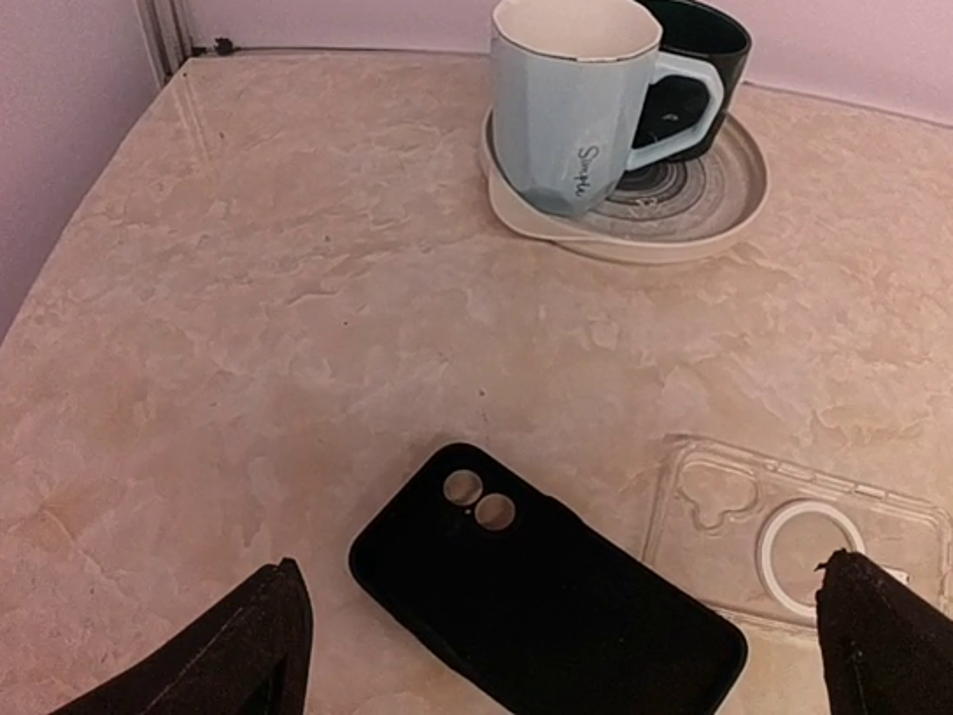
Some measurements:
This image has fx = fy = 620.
Which vertical edge of the frame is not the closest one to the black mug at (x=701, y=32), right or left? Answer: left
Would a gripper entering from the right border of the photo reach the black mug at (x=701, y=32) sooner than one entering from the left border? Answer: yes
